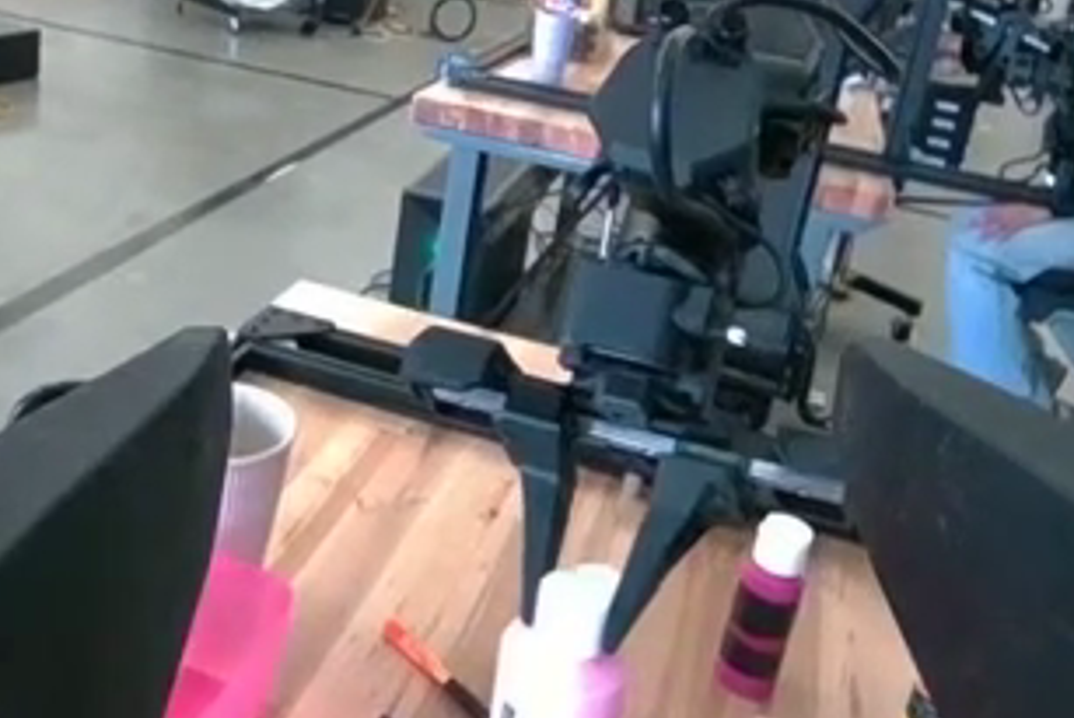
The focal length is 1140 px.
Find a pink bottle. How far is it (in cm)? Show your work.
Position in the image: (561, 684)
Endpoints: (494, 689), (621, 710)
Size in the image = √((621 − 494)² + (710 − 689)²) = 129 px
Real size ≈ 4.9 cm
Distance = focal length × real size / size in the image = 1140 × 4.9 / 129 = 43.3 cm
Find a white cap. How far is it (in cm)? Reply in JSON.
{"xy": [788, 537], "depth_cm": 60.4}
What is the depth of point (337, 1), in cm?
581.5
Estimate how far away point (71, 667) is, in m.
0.071
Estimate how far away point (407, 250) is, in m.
2.575
